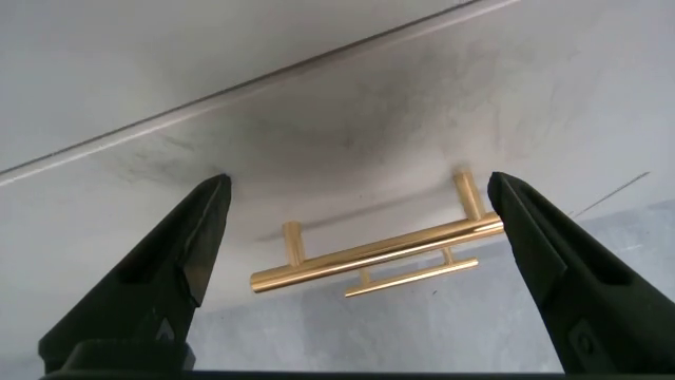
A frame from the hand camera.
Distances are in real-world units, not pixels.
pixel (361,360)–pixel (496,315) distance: 24.3 cm
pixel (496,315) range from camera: 56.1 cm
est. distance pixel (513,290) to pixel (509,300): 1.6 cm
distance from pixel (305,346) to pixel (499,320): 34.6 cm
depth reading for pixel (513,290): 56.4 cm
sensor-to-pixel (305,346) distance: 64.1 cm
